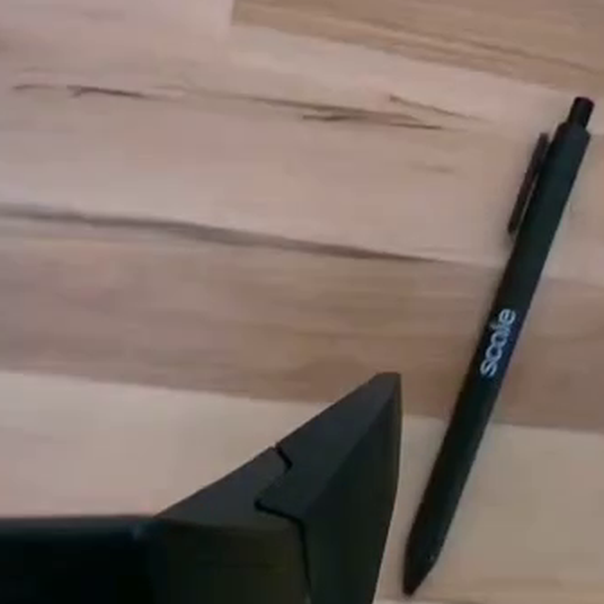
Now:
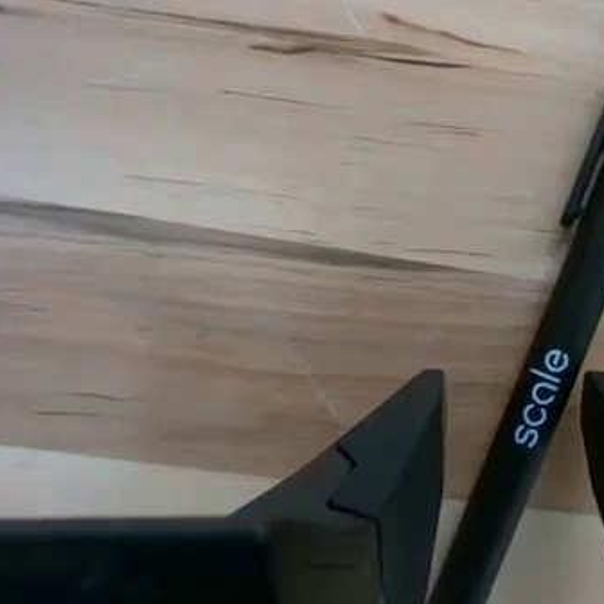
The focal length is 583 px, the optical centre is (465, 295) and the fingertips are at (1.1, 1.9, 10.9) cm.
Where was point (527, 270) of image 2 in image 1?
[485, 261]
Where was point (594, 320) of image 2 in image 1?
[530, 293]
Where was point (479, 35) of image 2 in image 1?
[450, 107]
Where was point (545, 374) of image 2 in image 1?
[499, 326]
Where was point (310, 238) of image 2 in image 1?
[341, 242]
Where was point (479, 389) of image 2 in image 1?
[455, 340]
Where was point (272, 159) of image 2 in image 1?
[317, 189]
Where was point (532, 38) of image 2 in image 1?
[485, 109]
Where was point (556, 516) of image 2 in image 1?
[508, 428]
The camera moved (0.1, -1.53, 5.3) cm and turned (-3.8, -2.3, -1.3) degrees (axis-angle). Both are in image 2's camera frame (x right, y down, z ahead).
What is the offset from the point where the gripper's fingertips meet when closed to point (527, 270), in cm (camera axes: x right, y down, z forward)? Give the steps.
Same point in image 1: (485, 261)
Lens distortion: small
Corrected for the turn = (485, 261) rotated by (3.8, 2.3, 1.3) degrees = (510, 223)
Disparity in y = 223 - 270 = -47 px
Pixels from centre = 223 - 295 = -72 px
Depth = (focal length * move down - pixels from centre * move ahead) / disparity = (583 * (-1.53) - (-72) * 5.3) / (-47) = (-891.99 - (-381.6)) / (-47) = -510.39 / (-47) = 10.9 cm
Right of the camera = (x - centre x) * depth / focal length = (527 - 465) * 10.9 / 583 = 1.2 cm
Down from the camera = (y - centre y) * depth / focal length = (270 - 295) * 10.9 / 583 = -0.5 cm
From the fingertips = (right, down, depth) - fingertips = (1.2, -0.5, 10.9) - (1.1, 1.9, 10.9) = (0.1, -2.4, 0.0) cm
Between the fingers? no
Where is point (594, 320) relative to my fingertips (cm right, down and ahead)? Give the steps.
Same point in image 1: (530, 293)
Lens distortion: small
Corrected for the turn = (530, 293) rotated by (3.8, 2.3, 1.3) degrees = (554, 256)
Disparity in y = 256 - 320 = -64 px
Pixels from centre = 256 - 295 = -39 px
Depth = (focal length * move down - pixels from centre * move ahead) / disparity = (583 * (-1.53) - (-39) * 5.3) / (-64) = (-891.99 - (-206.7)) / (-64) = -685.29 / (-64) = 10.7 cm
Right of the camera = (x - centre x) * depth / focal length = (594 - 465) * 10.7 / 583 = 2.4 cm
Down from the camera = (y - centre y) * depth / focal length = (320 - 295) * 10.7 / 583 = 0.5 cm
From the fingertips = (right, down, depth) - fingertips = (2.4, 0.5, 10.7) - (1.1, 1.9, 10.9) = (1.3, -1.4, -0.2) cm
Between the fingers? maybe
